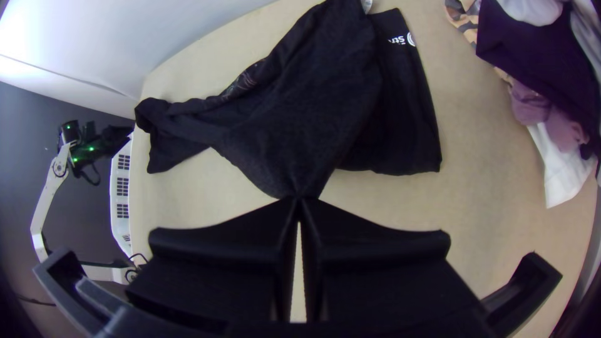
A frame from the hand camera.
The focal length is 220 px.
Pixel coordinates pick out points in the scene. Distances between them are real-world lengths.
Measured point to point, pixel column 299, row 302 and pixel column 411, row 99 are 303 mm apart.
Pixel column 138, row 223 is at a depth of 535 mm.
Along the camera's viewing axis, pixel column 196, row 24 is 459 mm out.
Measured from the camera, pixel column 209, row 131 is 357 mm away.
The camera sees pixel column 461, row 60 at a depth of 196 mm.
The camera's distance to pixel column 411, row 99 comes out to 219 mm.
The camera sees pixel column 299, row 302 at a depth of 243 mm.
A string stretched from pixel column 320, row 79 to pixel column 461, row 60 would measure 188 mm.
